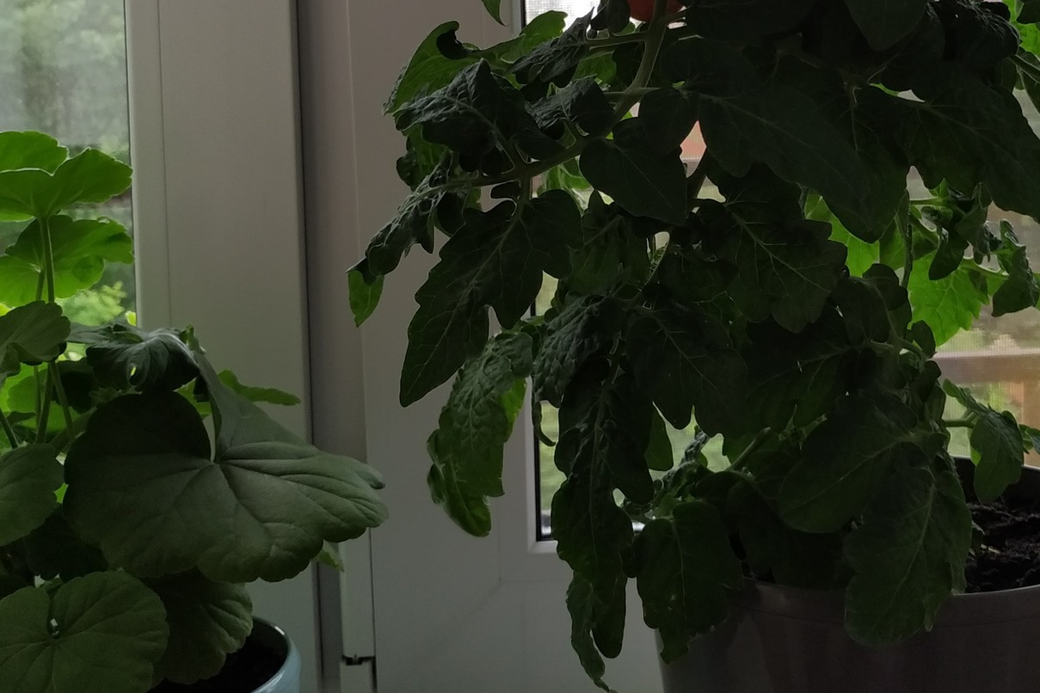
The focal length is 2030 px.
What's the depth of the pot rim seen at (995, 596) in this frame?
70.7 cm.
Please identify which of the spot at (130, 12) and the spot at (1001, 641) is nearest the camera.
The spot at (1001, 641).
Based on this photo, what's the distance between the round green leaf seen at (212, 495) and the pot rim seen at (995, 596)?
27.9 cm.
